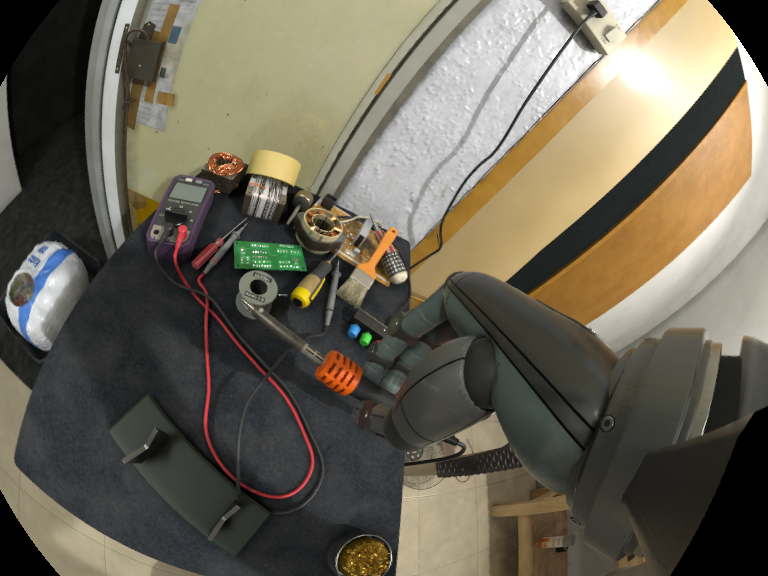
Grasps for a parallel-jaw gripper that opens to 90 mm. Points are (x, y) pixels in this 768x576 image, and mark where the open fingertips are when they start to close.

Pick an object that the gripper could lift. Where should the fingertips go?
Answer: [[218, 454], [254, 487]]

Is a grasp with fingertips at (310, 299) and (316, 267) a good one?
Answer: No

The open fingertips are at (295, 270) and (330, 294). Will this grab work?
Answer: Yes

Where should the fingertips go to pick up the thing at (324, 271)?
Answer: [[297, 275], [325, 296]]

